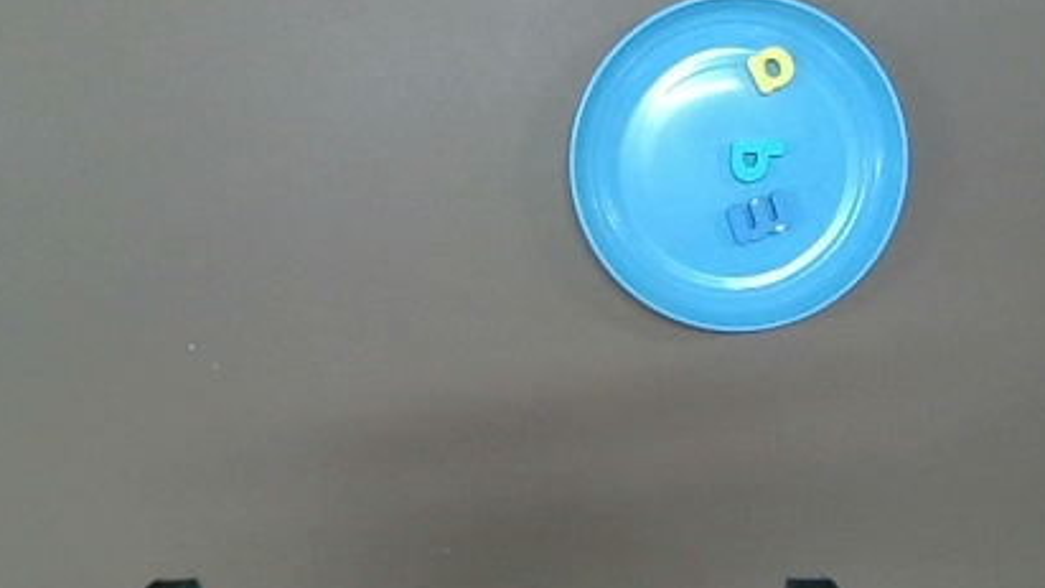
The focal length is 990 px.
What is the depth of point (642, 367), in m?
0.604
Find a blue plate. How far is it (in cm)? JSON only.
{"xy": [741, 131], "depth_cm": 58.5}
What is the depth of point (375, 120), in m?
0.594
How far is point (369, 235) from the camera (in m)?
0.598
